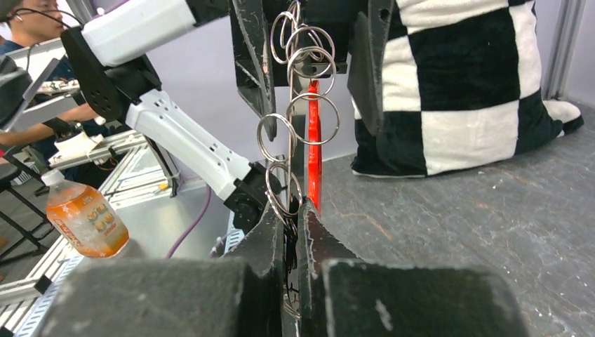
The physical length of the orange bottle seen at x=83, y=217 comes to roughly 20.4 cm.
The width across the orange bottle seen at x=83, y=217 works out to 10.6 cm.
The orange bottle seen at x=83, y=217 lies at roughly 57.3 cm from the camera.
